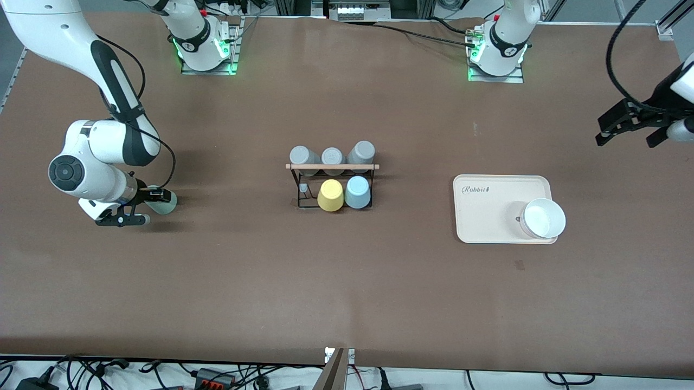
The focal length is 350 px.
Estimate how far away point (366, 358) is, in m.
0.959
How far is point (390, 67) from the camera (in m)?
1.264
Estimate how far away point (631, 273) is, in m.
1.039
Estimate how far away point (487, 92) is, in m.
1.238
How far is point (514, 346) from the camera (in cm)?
97.7
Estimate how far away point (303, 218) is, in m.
1.098
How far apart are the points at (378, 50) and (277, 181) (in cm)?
60.6
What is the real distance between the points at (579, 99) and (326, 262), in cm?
103.5
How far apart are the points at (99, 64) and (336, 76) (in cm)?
74.5
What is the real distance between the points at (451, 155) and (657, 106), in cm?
64.6
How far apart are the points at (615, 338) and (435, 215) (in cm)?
58.7
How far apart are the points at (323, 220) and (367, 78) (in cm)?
53.4
